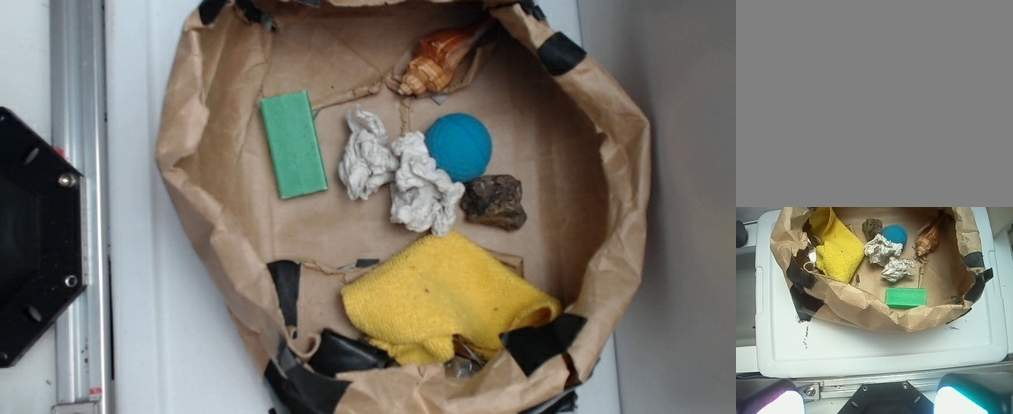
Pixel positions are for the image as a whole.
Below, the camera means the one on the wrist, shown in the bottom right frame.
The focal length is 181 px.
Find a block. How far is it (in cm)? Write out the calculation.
Location: (905, 298)
Edge pixels: (886, 298), (926, 298)
Span in pixels = 926 - 886 = 40 px
Real span: about 6.0 cm
Distance from the camera = focal length * real span / span in pixels = 181 * 6.0 / 40 = 27.1 cm
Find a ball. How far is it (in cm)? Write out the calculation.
Location: (895, 234)
Edge pixels: (883, 228), (907, 238)
Span in pixels = sqrt((907 - 883)^2 + (238 - 228)^2) = 26 px
Real span: about 3.8 cm
Distance from the camera = focal length * real span / span in pixels = 181 * 3.8 / 26 = 26.5 cm
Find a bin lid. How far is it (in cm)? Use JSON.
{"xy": [878, 343], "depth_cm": 29.0}
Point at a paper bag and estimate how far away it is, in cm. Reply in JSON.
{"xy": [862, 305], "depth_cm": 17.9}
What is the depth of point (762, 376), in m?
0.299
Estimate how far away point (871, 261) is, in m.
0.269
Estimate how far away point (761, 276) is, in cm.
30.5
